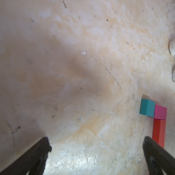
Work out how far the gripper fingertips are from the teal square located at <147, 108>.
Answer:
14.1 centimetres
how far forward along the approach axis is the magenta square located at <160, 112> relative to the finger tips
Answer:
11.1 centimetres
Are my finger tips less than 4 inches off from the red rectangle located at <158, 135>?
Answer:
No
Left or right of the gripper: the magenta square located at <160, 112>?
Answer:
Right
